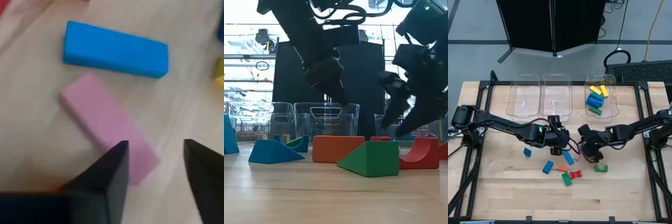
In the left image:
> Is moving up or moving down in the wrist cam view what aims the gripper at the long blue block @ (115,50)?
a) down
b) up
b
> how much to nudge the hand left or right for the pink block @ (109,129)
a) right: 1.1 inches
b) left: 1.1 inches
b
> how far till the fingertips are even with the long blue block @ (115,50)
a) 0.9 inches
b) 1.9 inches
b
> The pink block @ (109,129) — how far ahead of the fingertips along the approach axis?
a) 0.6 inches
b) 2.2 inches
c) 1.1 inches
c
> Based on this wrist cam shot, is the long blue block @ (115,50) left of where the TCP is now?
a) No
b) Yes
b
